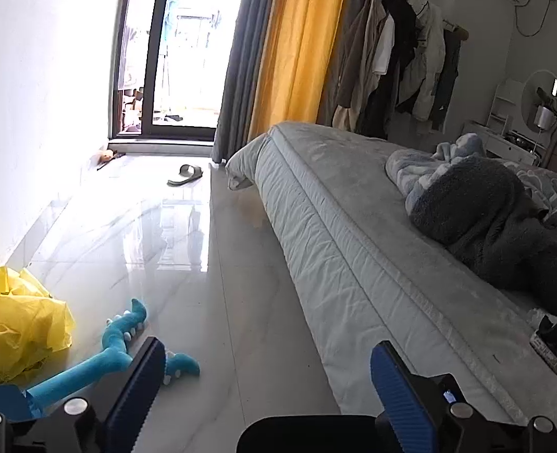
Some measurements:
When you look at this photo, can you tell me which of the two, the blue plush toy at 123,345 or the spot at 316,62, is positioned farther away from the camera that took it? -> the spot at 316,62
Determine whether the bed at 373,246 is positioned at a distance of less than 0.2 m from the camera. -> no
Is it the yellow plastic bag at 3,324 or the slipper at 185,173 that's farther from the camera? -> the slipper
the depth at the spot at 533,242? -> 0.370 m
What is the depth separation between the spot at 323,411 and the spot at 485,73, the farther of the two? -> 1.432 m
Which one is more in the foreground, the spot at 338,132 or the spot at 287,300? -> the spot at 287,300
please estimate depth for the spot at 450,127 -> 2.291 m
